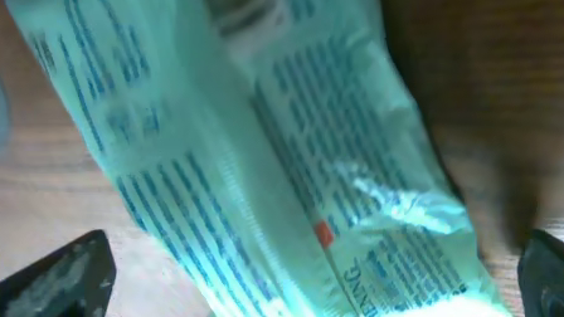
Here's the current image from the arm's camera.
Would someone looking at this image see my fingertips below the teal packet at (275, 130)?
Yes
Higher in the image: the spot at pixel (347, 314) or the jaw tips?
The jaw tips
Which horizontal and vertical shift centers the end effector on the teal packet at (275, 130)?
Left by 0.8 cm, then up by 3.4 cm
